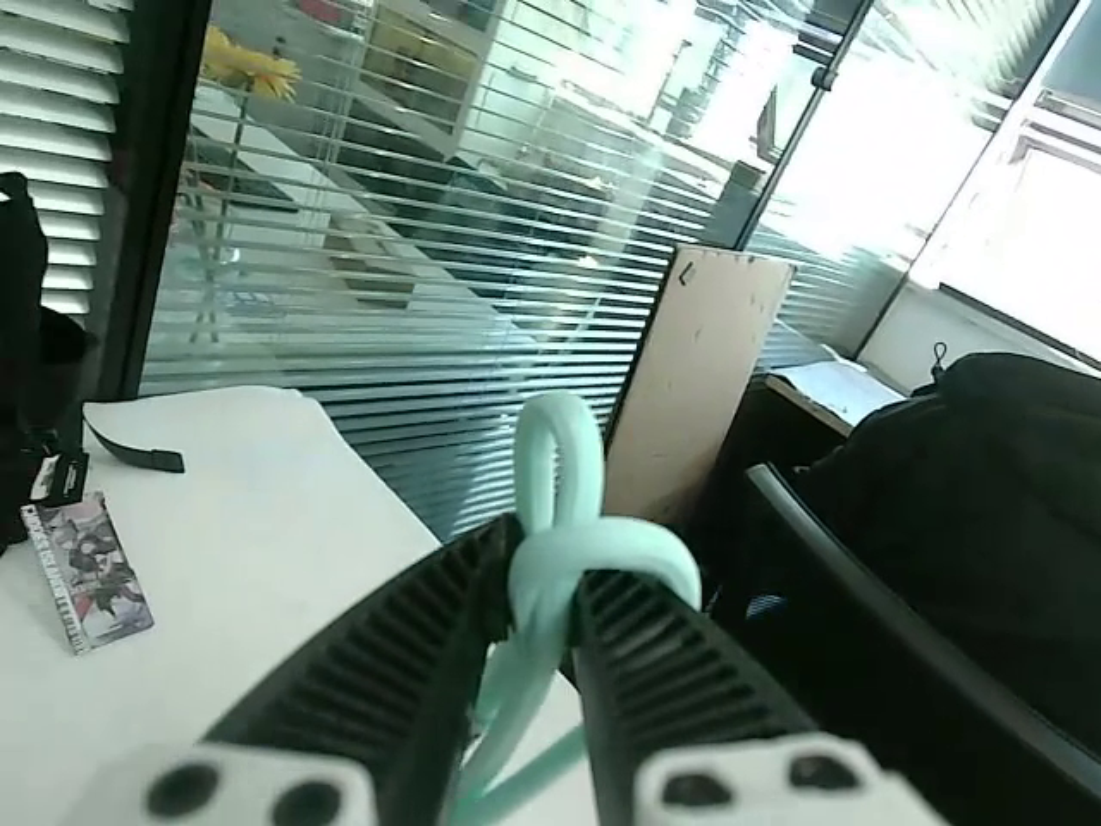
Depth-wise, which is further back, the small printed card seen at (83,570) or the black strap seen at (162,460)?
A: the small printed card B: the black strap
B
